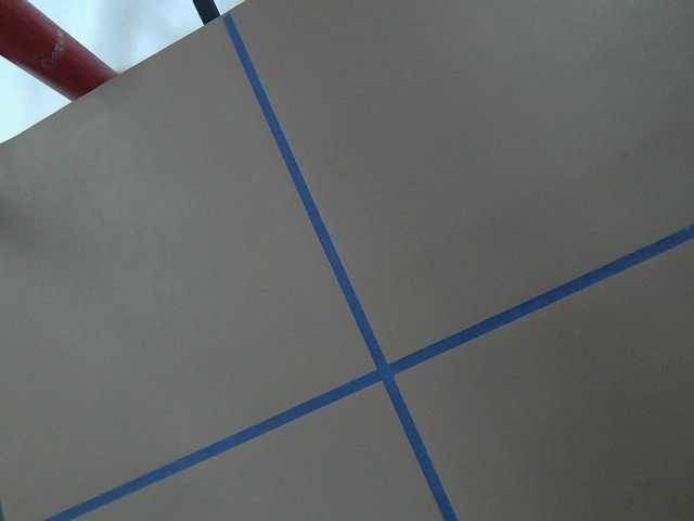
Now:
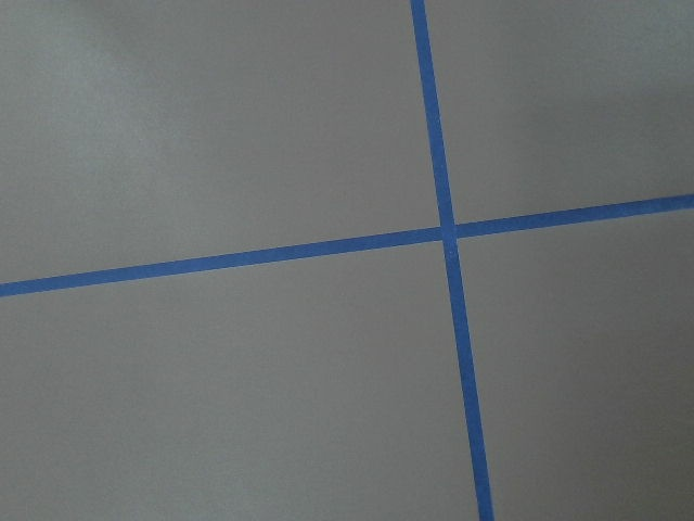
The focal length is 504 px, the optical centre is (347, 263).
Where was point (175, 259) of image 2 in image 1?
[177, 459]
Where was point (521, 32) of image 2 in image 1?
[391, 197]
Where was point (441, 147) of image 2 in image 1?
[358, 304]
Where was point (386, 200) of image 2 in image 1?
[328, 360]
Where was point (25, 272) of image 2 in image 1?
[64, 504]
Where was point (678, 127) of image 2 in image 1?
[536, 233]
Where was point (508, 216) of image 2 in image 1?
[427, 345]
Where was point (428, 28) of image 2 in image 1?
[321, 216]
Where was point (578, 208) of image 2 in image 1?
[480, 322]
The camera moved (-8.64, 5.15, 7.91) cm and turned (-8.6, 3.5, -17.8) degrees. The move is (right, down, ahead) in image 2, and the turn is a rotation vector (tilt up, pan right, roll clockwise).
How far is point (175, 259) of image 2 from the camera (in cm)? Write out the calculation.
In image 1: (177, 459)
Lens distortion: small
With the camera's turn undone = (177, 459) rotated by (8.6, -3.5, 17.8) degrees = (109, 317)
Parallax in x = 109 - 175 = -66 px
Pixels from centre = 109 - 347 = -238 px
Depth = (focal length * move right - pixels from centre * move ahead) / parallax = (504 * (-8.64) - (-238) * 7.91) / (-66) = (-4354.56 - (-1882.58)) / (-66) = -2471.98 / (-66) = 37.5 cm
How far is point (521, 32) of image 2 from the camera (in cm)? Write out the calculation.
In image 1: (391, 197)
Lens distortion: small
With the camera's turn undone = (391, 197) rotated by (8.6, -3.5, 17.8) degrees = (392, 132)
Parallax in x = 392 - 521 = -129 px
Pixels from centre = 392 - 347 = 45 px
Depth = (focal length * move right - pixels from centre * move ahead) / parallax = (504 * (-8.64) - 45 * 7.91) / (-129) = (-4354.56 - 355.95) / (-129) = -4710.51 / (-129) = 36.5 cm
